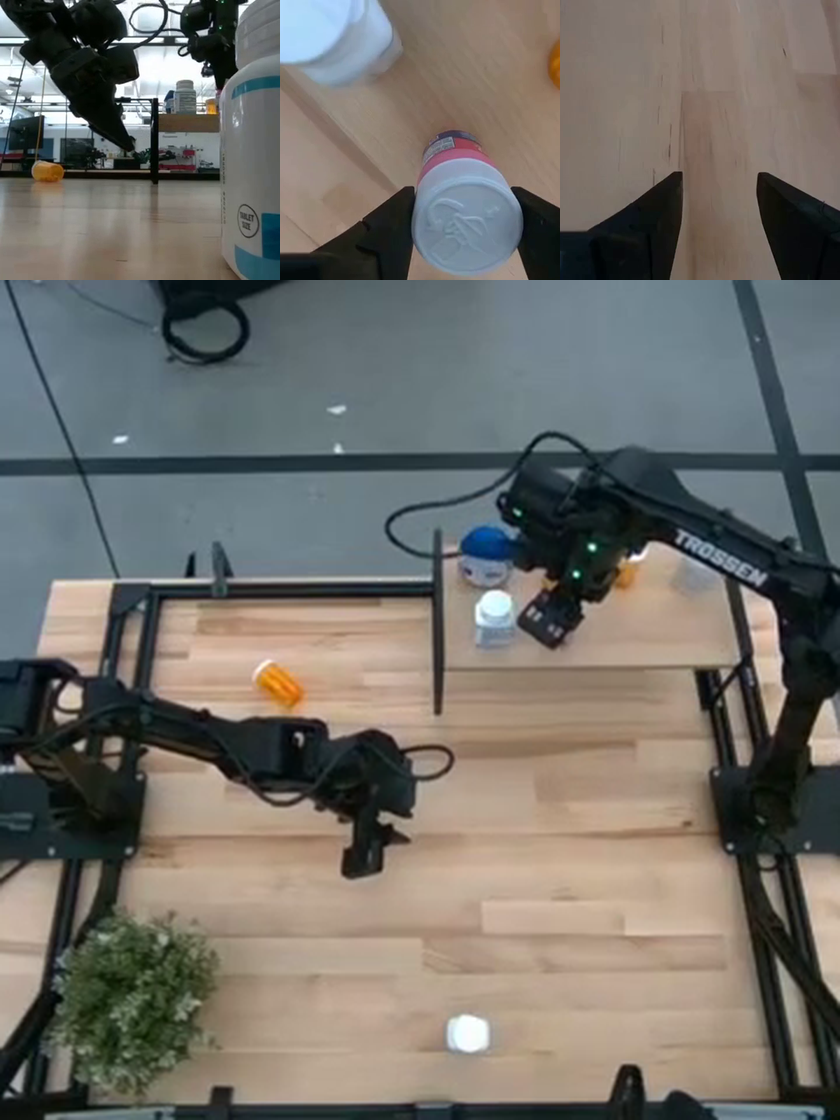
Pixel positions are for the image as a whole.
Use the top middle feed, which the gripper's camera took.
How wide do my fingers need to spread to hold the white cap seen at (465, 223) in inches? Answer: 1.4 in.
